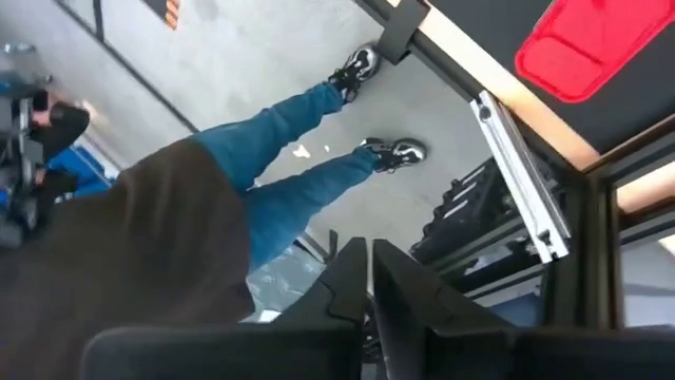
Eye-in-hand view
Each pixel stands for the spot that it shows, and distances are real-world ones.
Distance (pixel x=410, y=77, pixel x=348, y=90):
21.9 cm
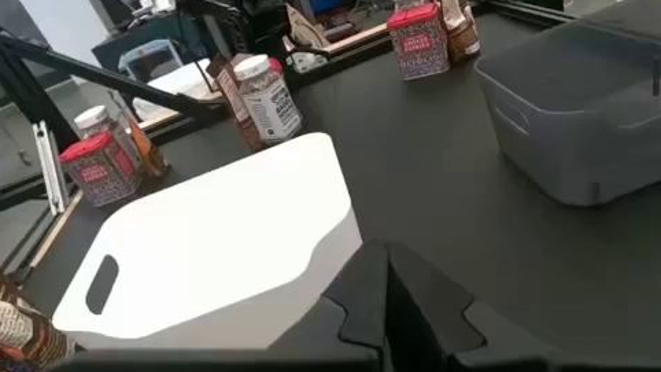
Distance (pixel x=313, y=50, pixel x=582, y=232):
56.6 cm
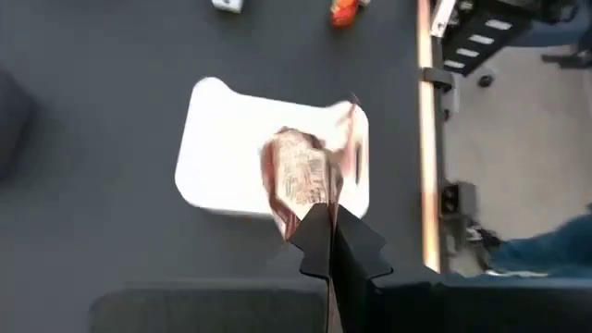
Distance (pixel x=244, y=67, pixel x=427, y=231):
35.0 cm
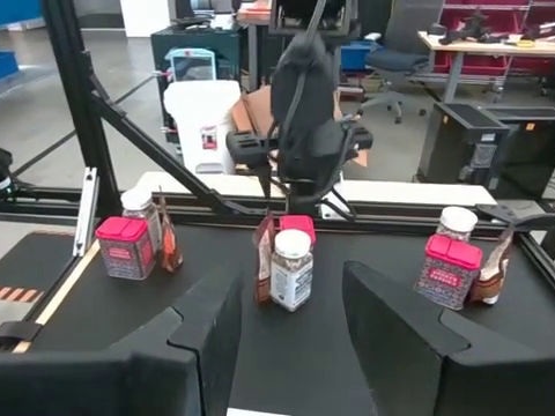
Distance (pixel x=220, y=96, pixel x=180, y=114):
28.0 cm
